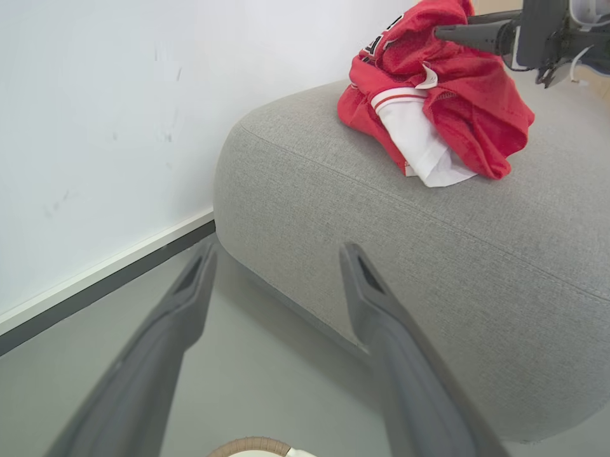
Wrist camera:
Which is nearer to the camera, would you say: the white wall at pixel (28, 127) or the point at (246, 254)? The white wall at pixel (28, 127)
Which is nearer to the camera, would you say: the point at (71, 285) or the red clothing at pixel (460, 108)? The red clothing at pixel (460, 108)
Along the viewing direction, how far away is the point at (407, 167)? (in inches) About 13.4 inches
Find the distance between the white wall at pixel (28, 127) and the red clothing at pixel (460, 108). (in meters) About 0.483 meters
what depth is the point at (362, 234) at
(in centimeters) About 34.8 centimeters
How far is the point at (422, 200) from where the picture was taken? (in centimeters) About 33.1 centimeters
